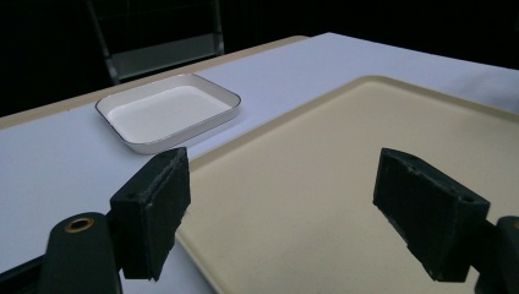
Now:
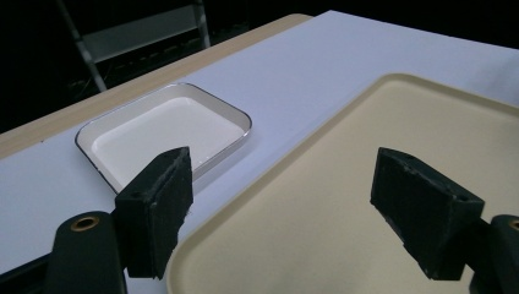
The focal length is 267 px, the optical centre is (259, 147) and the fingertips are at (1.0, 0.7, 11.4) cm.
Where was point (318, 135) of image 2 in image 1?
[296, 113]
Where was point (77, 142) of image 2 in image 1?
[97, 108]
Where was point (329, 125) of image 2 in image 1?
[307, 107]
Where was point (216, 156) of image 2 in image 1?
[204, 121]
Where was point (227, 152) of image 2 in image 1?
[214, 120]
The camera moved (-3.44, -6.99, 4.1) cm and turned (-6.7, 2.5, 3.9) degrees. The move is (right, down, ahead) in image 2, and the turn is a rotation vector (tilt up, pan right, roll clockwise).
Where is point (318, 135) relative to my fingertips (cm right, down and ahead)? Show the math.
In image 1: (296, 113)
Lens distortion: small
Corrected for the turn = (296, 113) rotated by (6.7, -2.5, -3.9) degrees = (281, 79)
Parallax in y = 79 − 135 = -56 px
Pixels from centre = 79 − 147 = -68 px
Depth = (focal length × move down − pixels from centre × move ahead) / parallax = (267 × (-6.99) − (-68) × 4.1) / (-56) = (-1866.33 − (-278.8)) / (-56) = -1587.53 / (-56) = 28.3 cm
Right of the camera = (x − centre x) × depth / focal length = (318 − 259) × 28.3 / 267 = 6.3 cm
Down from the camera = (y − centre y) × depth / focal length = (135 − 147) × 28.3 / 267 = -1.3 cm
From the fingertips = (right, down, depth) − fingertips = (6.3, -1.3, 28.3) − (1.0, 0.7, 11.4) = (5.3, -2.0, 16.9) cm
Would closing now pinch that exact spot? no
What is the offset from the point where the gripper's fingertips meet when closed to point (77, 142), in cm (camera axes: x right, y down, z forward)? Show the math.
In image 1: (97, 108)
Lens distortion: small
Corrected for the turn = (97, 108) rotated by (6.7, -2.5, -3.9) degrees = (73, 86)
Parallax in y = 86 − 142 = -56 px
Pixels from centre = 86 − 147 = -61 px
Depth = (focal length × move down − pixels from centre × move ahead) / parallax = (267 × (-6.99) − (-61) × 4.1) / (-56) = (-1866.33 − (-250.1)) / (-56) = -1616.23 / (-56) = 28.9 cm
Right of the camera ≈ -19.9 cm
Down from the camera ≈ -0.5 cm
From the fingertips = (right, down, depth) − fingertips = (-19.9, -0.5, 28.9) − (1.0, 0.7, 11.4) = (-20.9, -1.2, 17.5) cm
Would closing now pinch that exact spot? no
